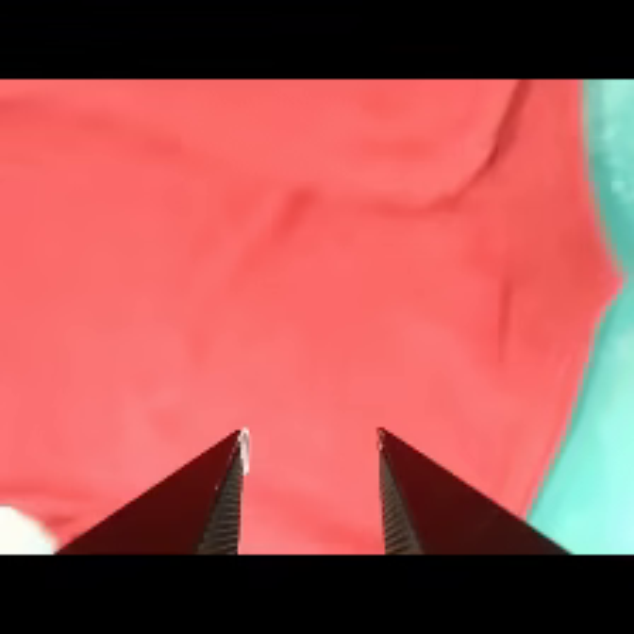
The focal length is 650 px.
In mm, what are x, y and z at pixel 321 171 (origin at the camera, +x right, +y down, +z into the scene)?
(17, -68, 243)

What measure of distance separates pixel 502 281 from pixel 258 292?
9.7 centimetres

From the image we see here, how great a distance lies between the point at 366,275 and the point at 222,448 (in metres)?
0.12

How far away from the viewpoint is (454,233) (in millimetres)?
237

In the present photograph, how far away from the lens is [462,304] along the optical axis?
246 mm

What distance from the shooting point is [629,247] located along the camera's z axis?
0.723 feet

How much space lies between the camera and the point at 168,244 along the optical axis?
27.9cm

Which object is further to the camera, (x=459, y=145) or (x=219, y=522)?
(x=459, y=145)

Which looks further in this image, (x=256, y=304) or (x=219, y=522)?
(x=256, y=304)

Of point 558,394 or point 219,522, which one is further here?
point 558,394

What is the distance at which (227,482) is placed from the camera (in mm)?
138

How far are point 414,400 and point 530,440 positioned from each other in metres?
0.05

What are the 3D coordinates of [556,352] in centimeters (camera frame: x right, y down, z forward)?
(10.5, 0.0, 24.2)

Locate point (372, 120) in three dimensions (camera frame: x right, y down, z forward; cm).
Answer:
(3.5, -8.3, 23.1)

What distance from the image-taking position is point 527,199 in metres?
0.22

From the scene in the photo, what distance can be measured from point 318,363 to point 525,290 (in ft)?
0.29

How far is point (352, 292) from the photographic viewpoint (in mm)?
259

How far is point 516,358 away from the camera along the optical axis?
0.25 metres

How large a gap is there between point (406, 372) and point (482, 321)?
37mm

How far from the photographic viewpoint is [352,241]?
25.1 cm

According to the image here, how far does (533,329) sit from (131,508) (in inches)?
6.95
